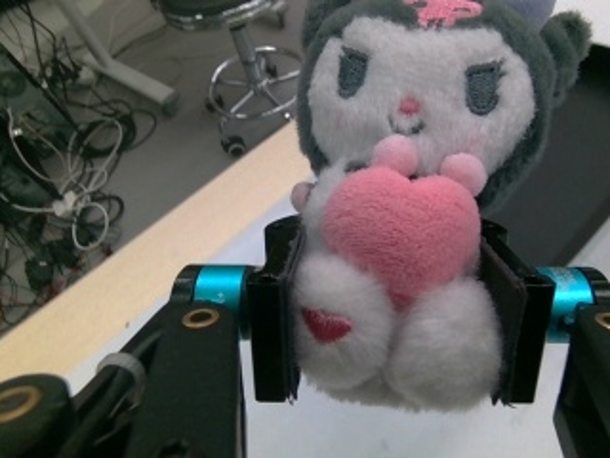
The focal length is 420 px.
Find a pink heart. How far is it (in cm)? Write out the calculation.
Pixel: (401, 224)
Opposite edges: (350, 176), (460, 273)
Size in pixels = sqrt((460 - 350)^2 + (273 - 176)^2) = 147 px
True size ≈ 2.5 cm
Depth = focal length * true size / size in pixels = 420 * 2.5 / 147 = 7.1 cm
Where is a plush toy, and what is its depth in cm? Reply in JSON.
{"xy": [437, 77], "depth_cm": 7.6}
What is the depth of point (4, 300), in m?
1.12
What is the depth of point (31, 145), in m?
1.27
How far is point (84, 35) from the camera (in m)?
1.37
